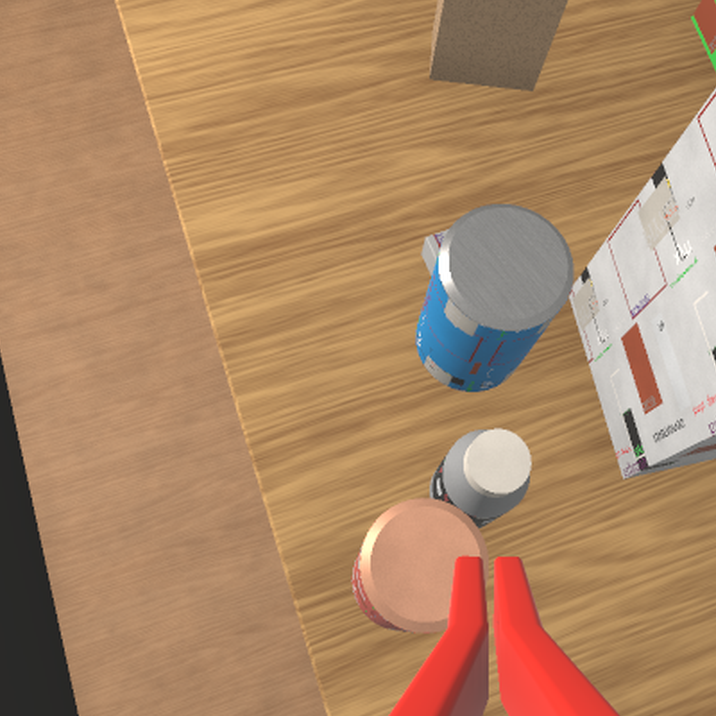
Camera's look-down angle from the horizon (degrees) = 73
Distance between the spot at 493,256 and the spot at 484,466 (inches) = 3.9
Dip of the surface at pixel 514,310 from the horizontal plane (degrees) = 2
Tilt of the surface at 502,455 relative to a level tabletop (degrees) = 0
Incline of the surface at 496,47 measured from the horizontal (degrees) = 90
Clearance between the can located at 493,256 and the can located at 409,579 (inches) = 3.4
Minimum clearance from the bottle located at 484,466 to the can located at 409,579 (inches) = 0.5
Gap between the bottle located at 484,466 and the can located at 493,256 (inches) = 1.4
